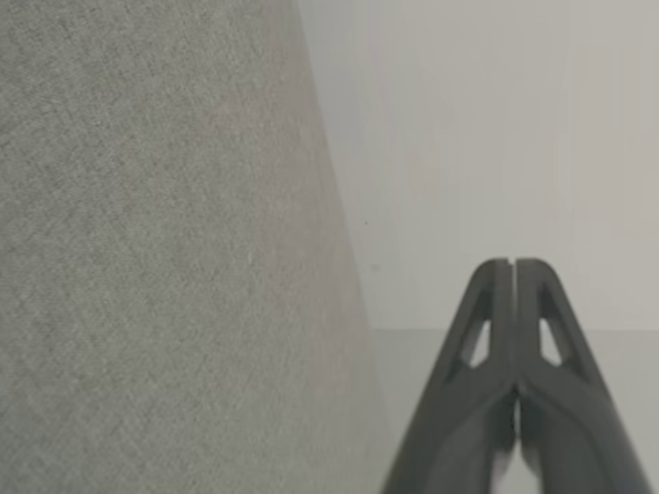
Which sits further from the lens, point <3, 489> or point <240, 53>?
point <240, 53>
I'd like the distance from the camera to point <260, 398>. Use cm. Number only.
33.5
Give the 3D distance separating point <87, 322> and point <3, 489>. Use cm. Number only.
4.6
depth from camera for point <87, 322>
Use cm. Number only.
22.1
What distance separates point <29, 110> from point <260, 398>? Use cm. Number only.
18.2
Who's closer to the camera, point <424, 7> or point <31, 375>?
point <31, 375>
